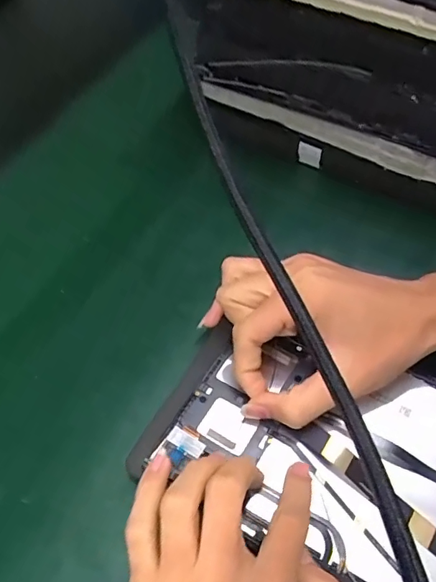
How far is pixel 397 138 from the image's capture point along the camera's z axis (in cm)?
39.6

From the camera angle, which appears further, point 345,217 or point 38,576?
point 345,217

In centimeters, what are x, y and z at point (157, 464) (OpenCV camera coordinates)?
(-3.3, 9.4, 24.7)

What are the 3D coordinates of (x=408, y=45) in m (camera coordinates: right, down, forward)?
(0.126, -0.155, 0.355)

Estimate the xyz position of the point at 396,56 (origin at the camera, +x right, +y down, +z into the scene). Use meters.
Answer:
(0.121, -0.152, 0.364)

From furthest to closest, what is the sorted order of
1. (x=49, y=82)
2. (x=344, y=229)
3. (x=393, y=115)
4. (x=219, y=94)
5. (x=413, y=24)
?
(x=49, y=82) > (x=344, y=229) > (x=219, y=94) > (x=393, y=115) > (x=413, y=24)

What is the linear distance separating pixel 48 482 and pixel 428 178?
0.363m

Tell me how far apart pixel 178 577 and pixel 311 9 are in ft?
1.213

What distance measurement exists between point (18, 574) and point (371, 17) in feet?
1.382

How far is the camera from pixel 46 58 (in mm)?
753

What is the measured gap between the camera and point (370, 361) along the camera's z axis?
279mm

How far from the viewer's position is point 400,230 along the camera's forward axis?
0.466 meters

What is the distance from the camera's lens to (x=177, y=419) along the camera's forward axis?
0.299m

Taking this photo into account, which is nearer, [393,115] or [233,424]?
[233,424]

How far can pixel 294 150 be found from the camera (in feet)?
1.494

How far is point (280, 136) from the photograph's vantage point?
17.78 inches

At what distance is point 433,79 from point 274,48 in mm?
118

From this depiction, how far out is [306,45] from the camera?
1.287 feet

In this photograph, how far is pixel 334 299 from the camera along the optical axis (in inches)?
10.99

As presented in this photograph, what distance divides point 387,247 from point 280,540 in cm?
34.1

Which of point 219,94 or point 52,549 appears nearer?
point 52,549

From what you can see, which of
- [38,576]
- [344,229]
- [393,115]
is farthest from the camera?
[344,229]

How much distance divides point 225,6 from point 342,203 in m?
0.181
